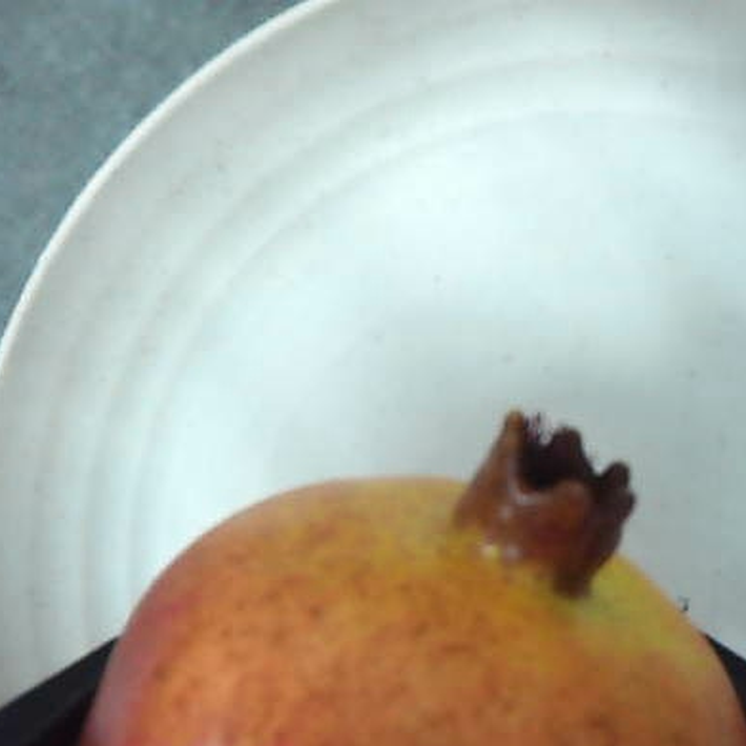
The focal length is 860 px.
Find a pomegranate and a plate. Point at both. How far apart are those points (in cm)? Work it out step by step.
Pomegranate: at (414, 708), depth ≈ 6.8 cm
Plate: at (254, 287), depth ≈ 15.5 cm
Difference across the image ≈ 5.7 cm
Depth difference = 15.5 − 6.8 = 8.7 cm
Distance = √(difference across the image² + depth difference²) = √(5.7² + 8.7²) = 10.4 cm
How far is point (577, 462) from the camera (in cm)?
7.8
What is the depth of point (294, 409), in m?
0.160
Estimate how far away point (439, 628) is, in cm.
7.2
